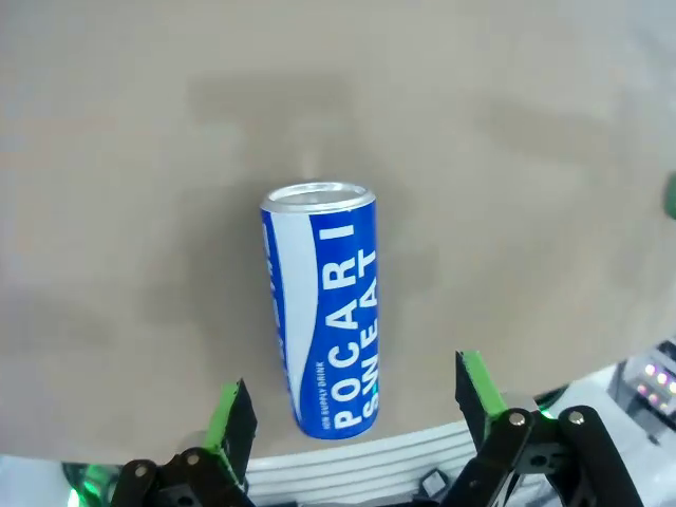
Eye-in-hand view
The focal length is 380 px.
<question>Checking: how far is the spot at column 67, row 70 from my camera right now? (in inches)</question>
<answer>5 in</answer>
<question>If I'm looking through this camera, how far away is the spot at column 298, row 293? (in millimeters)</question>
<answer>161 mm</answer>
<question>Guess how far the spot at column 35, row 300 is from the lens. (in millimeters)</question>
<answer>160 mm</answer>
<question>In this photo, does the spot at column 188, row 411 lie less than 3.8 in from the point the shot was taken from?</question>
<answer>no</answer>
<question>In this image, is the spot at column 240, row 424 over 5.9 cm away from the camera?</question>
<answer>yes</answer>
